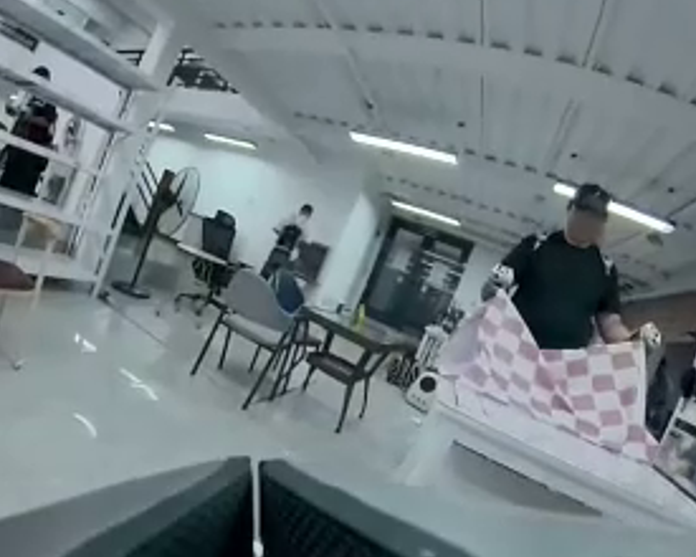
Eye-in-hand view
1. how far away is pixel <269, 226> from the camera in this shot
Pixel <269, 226> sits about 15.8 feet away.
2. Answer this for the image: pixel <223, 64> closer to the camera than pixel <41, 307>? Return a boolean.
false
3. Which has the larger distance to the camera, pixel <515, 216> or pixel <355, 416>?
Pixel <515, 216> is further away.
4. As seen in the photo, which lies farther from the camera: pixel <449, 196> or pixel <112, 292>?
The more distant is pixel <449, 196>.
